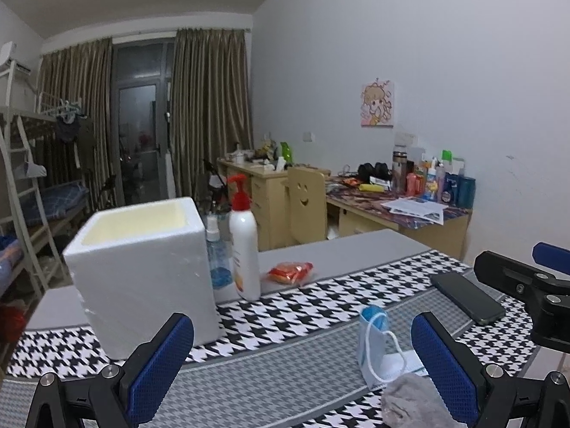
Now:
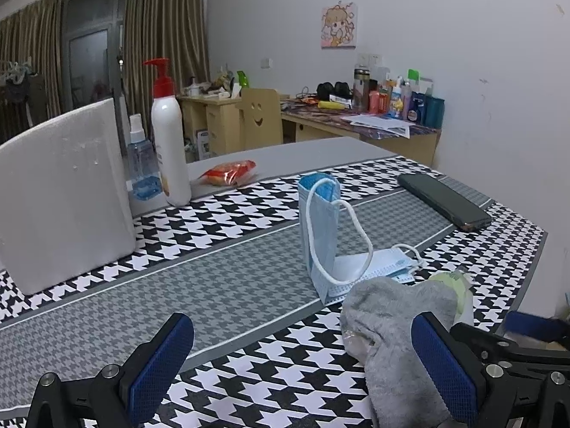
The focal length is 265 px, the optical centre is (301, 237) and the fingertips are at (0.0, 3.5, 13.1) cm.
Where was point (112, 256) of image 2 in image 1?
[198, 340]
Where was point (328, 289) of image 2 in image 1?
[374, 380]
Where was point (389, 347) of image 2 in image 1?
[412, 419]
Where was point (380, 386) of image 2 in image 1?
out of view
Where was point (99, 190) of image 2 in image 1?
[198, 294]
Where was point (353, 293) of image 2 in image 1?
[391, 385]
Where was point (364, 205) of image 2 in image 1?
[402, 307]
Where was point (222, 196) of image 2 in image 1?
[286, 295]
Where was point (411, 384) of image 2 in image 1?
out of view
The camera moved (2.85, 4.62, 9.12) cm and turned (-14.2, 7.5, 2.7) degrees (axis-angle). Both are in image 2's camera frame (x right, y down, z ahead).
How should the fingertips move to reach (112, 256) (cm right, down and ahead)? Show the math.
Match in image 1: (198, 340)
Lens distortion: too large to triangulate
Depth by eye ≈ 22.7 cm
Right of the camera ≈ -19.9 cm
Down from the camera ≈ 2.0 cm
Offset = (right, down, depth) − fingertips = (-19.9, 2.0, 22.7) − (0.0, 3.5, 13.1) = (-19.9, -1.5, 9.6) cm
Between the fingers? no
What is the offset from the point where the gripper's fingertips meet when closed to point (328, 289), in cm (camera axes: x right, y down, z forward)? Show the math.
Match in image 1: (374, 380)
Lens distortion: too large to triangulate
Depth by eye ≈ 20.2 cm
Right of the camera = (x − centre x) × depth ÷ focal length = (328 − 301) × 20.2 ÷ 265 = 2.1 cm
Down from the camera = (y − centre y) × depth ÷ focal length = (289 − 237) × 20.2 ÷ 265 = 4.0 cm
Offset = (right, down, depth) − fingertips = (2.1, 4.0, 20.2) − (0.0, 3.5, 13.1) = (2.1, 0.5, 7.1) cm
Between the fingers? no
